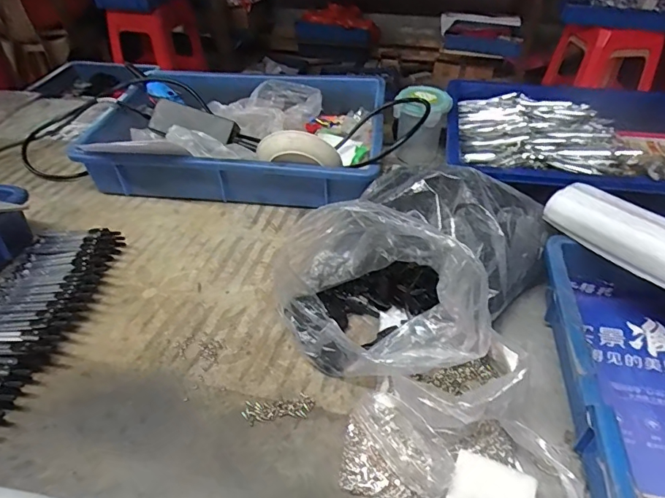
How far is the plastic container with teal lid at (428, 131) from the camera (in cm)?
72.5
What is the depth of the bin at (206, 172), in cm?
69.7
